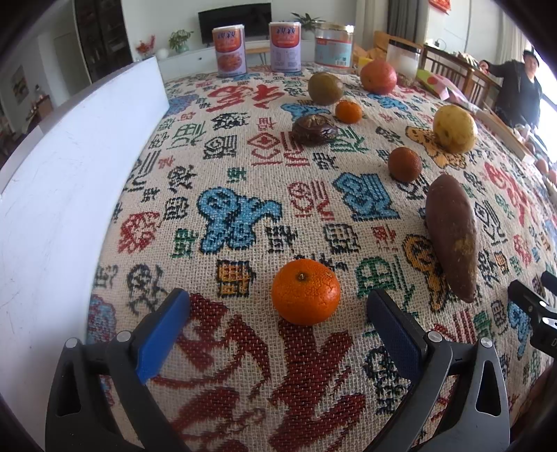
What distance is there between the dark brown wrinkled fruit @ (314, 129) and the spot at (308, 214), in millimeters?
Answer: approx 85 millimeters
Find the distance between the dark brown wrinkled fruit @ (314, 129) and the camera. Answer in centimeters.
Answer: The camera is 17.5 centimeters from the dark brown wrinkled fruit @ (314, 129).
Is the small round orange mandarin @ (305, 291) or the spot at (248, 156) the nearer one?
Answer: the small round orange mandarin @ (305, 291)
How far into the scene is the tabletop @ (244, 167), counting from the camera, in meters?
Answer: 0.173 meters or so.
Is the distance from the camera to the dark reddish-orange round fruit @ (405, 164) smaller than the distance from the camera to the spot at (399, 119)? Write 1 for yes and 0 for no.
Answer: 1
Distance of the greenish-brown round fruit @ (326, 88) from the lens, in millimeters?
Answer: Roughly 222 millimeters.
